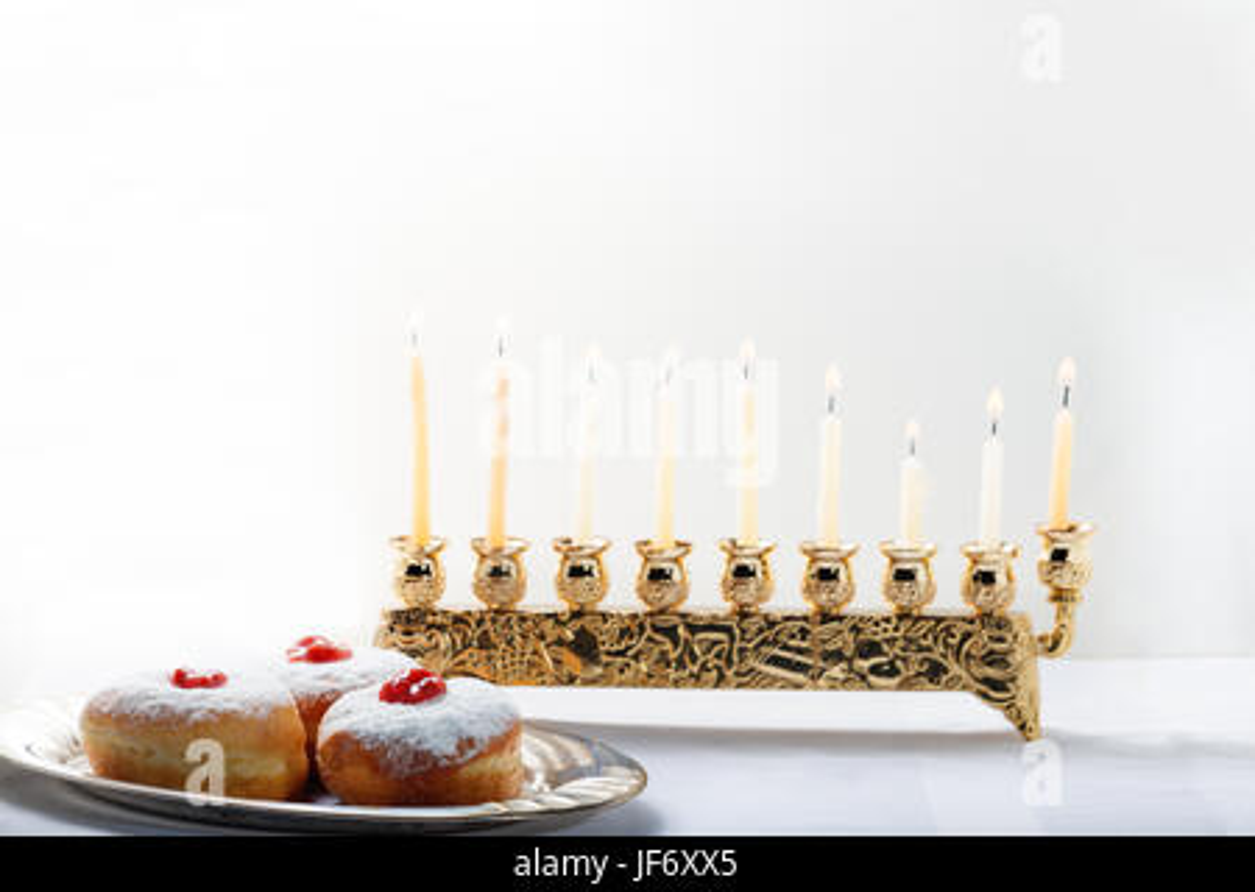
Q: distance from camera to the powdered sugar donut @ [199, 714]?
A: It's 32.1 inches away.
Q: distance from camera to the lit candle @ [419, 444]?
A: It's 37.9 inches away.
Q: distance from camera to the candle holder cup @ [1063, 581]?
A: It's 37.7 inches away.
